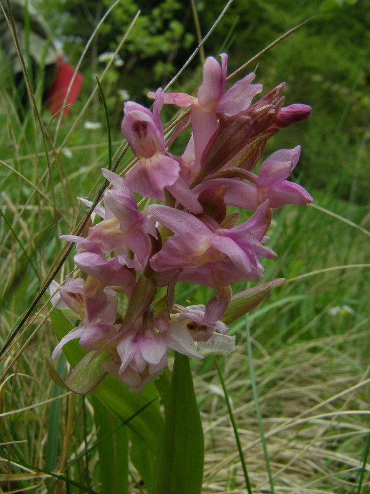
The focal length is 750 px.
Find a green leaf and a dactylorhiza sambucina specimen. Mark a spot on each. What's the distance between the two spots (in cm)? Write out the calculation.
Green leaf: at (117, 393), depth ~ 17.7 cm
Dactylorhiza sambucina specimen: at (180, 226), depth ~ 15.9 cm
Offset across the image ~ 4.1 cm
Depth offset = 17.7 - 15.9 = 1.8 cm
Distance = sqrt(offset across the image**2 + depth offset**2) = sqrt(4.1**2 + 1.8**2) = 4.5 cm
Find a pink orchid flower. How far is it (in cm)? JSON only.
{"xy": [212, 247], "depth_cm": 15.8}
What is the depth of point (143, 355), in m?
0.160
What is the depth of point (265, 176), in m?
0.166
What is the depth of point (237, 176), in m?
0.168
